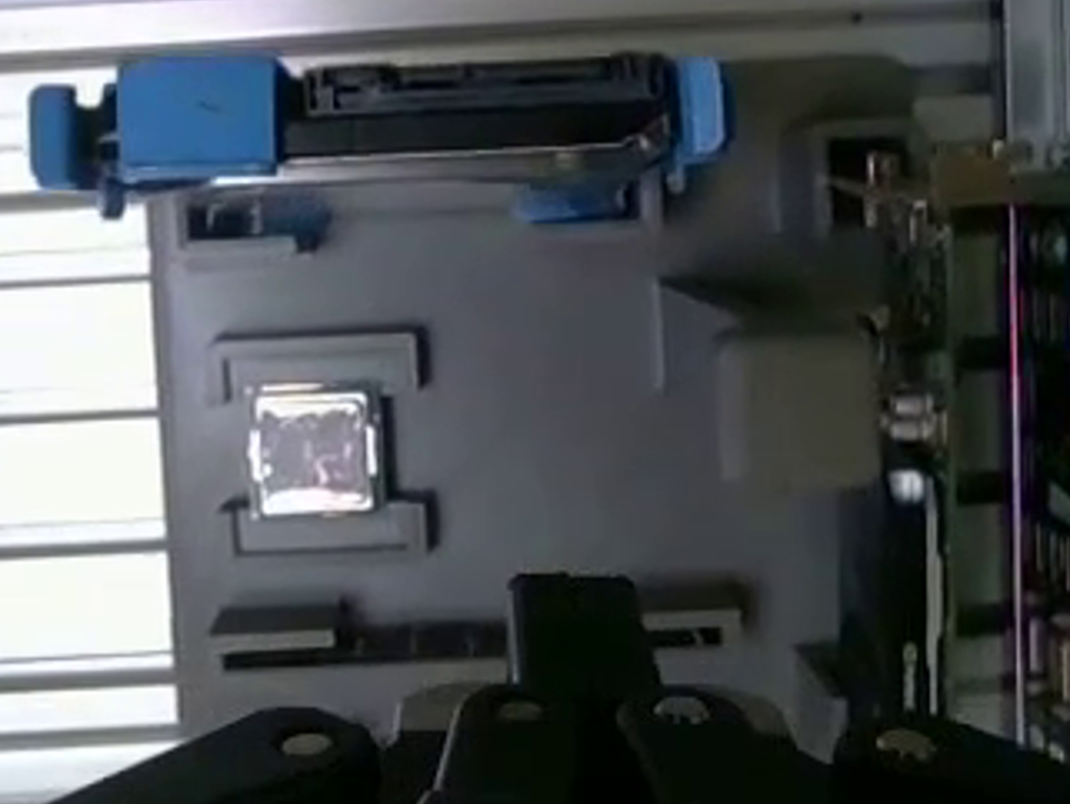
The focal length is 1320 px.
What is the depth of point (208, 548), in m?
0.37
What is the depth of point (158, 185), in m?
0.22
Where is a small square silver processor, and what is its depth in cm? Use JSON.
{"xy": [311, 435], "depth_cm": 36.0}
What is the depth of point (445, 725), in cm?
11.9
